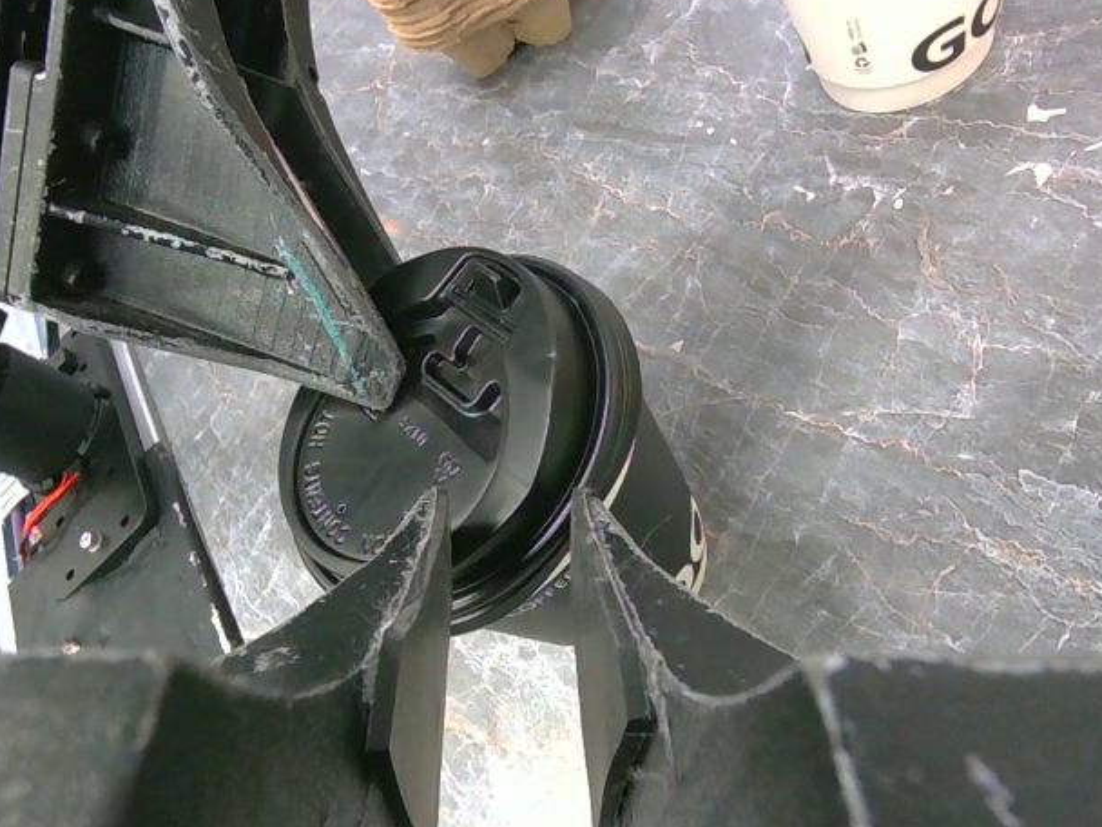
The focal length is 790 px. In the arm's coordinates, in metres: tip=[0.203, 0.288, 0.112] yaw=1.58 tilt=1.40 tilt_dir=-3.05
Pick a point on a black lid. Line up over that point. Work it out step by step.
Black lid: pixel (481, 432)
Spot straight below the gripper: (515, 513)
Offset right in the image ~ -0.009 m
Offset up in the image ~ 0.020 m
Image right, in the arm's axes = (cos(yaw), sin(yaw)) = (cos(1.58), sin(1.58)) = (-0.009, 1.000)
Image up, in the arm's axes = (-sin(yaw), cos(yaw)) = (-1.000, -0.009)
Move = offset right * image right + offset up * image up = -0.009 * (-0.009, 1.000) + 0.020 * (-1.000, -0.009) = (-0.020, -0.009) m
Goal = tip + move = (0.203, 0.288) + (-0.020, -0.009) = (0.183, 0.279) m
Length of the move = sqrt((-0.020)**2 + (-0.009)**2) = 0.022 m
Lined up before the move (within 0.02 m)? 0.022 >= 0.02, so no
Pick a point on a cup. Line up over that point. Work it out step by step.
Cup: pixel (898, 40)
Spot straight below the gripper: (515, 513)
Offset right in the image ~ 0.100 m
Offset up in the image ~ 0.177 m
Image right, in the arm's axes = (cos(yaw), sin(yaw)) = (cos(1.58), sin(1.58)) = (-0.009, 1.000)
Image up, in the arm's axes = (-sin(yaw), cos(yaw)) = (-1.000, -0.009)
Move = offset right * image right + offset up * image up = 0.100 * (-0.009, 1.000) + 0.177 * (-1.000, -0.009) = (-0.178, 0.098) m
Goal = tip + move = (0.203, 0.288) + (-0.178, 0.098) = (0.025, 0.386) m
Length of the move = sqrt((-0.178)**2 + 0.098**2) = 0.203 m
Lined up before the move (within 0.02 m)? 0.203 >= 0.02, so no
